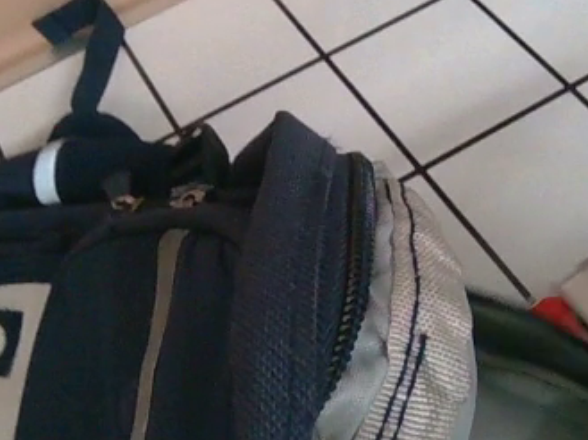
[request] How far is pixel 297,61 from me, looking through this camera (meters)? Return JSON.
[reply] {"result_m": 0.432}
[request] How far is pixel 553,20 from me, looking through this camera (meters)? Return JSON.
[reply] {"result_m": 0.428}
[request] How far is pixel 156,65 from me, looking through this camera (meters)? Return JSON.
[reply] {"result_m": 0.444}
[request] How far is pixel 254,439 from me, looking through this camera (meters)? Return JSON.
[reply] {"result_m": 0.079}
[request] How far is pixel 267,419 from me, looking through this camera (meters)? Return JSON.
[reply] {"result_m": 0.080}
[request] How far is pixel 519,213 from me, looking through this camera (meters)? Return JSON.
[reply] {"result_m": 0.364}
